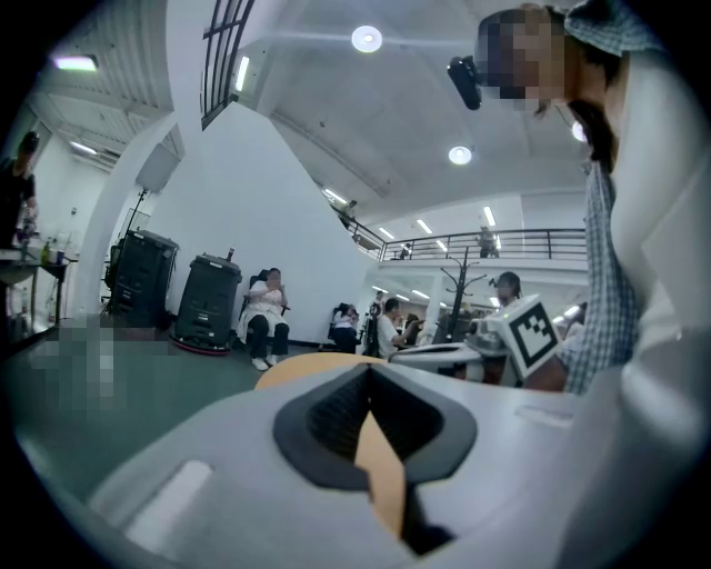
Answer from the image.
Between the point at (487, 336) and the point at (246, 243), the more distant from the lens is the point at (246, 243).
The distance between the lens and the point at (319, 259) is two hundred sixty-seven centimetres.
Measured from the camera, the point at (331, 193) is five hundred twelve centimetres away.
In this photo, of the point at (231, 335) and the point at (351, 132), the one closer to the camera is the point at (231, 335).
The point at (429, 172) appears at a camera distance of three hundred seventy centimetres.
Going straight from the point at (351, 132) to the point at (331, 193) covers two hundred nine centimetres.
